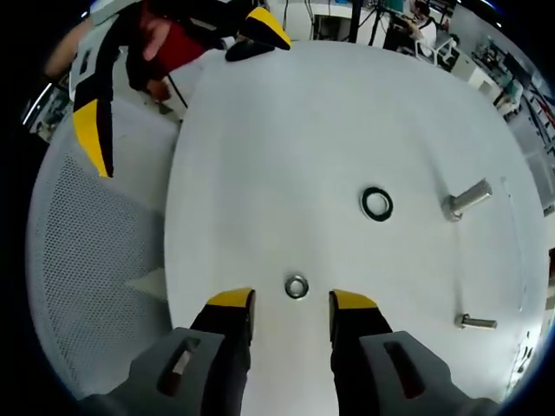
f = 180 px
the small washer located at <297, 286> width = 0.7 in.
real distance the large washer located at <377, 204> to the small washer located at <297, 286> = 3.9 in.
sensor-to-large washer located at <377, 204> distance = 5.9 in.
